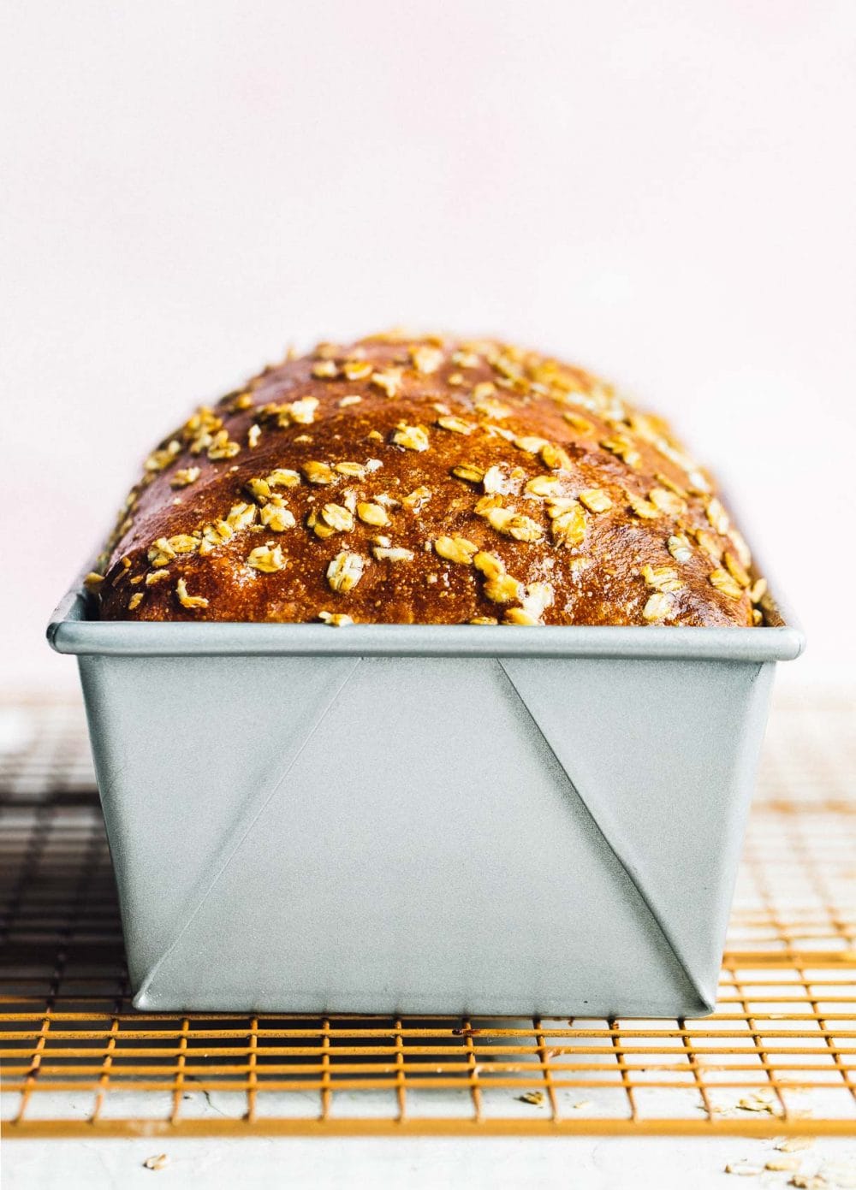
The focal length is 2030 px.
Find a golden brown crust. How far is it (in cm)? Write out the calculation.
Pixel: (425, 501)
Edge pixels: (130, 496), (721, 506)
Apparent span = √((721 − 130)² + (506 − 496)²) = 591 px
Actual span ≈ 10.7 cm
Distance from the camera = focal length × actual span ÷ apparent span = 2030 × 10.7 ÷ 591 = 36.8 cm
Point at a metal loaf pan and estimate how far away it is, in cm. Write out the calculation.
Pixel: (423, 812)
Edge pixels: (101, 800), (744, 818)
Apparent span = √((744 − 101)² + (818 − 800)²) = 643 px
Actual span ≈ 11.1 cm
Distance from the camera = focal length × actual span ÷ apparent span = 2030 × 11.1 ÷ 643 = 35.0 cm
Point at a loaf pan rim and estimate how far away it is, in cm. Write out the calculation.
Pixel: (410, 636)
Edge pixels: (52, 636), (803, 642)
Apparent span = √((803 − 52)² + (642 − 636)²) = 751 px
Actual span ≈ 12.3 cm
Distance from the camera = focal length × actual span ÷ apparent span = 2030 × 12.3 ÷ 751 = 33.2 cm
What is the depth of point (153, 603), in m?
0.352
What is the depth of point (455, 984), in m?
0.364
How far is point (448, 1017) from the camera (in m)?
0.370
